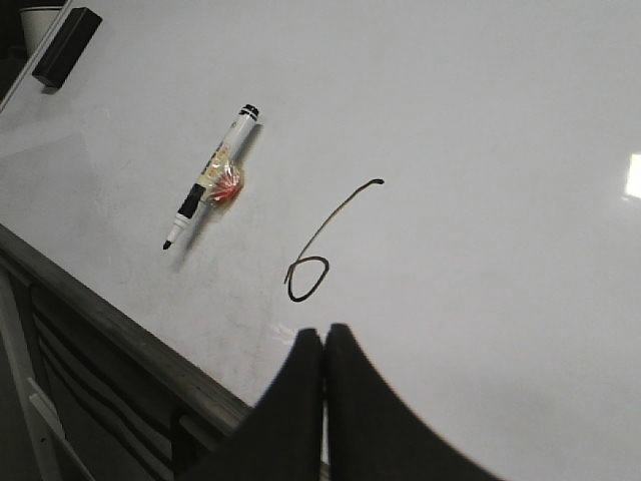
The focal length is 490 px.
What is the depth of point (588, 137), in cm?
26.7
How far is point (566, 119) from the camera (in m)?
0.278
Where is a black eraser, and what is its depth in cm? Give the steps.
Pixel: (67, 45)
Edge pixels: (53, 39), (79, 55)
Size in pixels = √((79 − 53)² + (55 − 39)²) = 31 px
True size ≈ 4.8 cm
Depth = focal length × true size / size in pixels = 490 × 4.8 / 31 = 75.9 cm
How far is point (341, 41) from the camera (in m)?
0.414
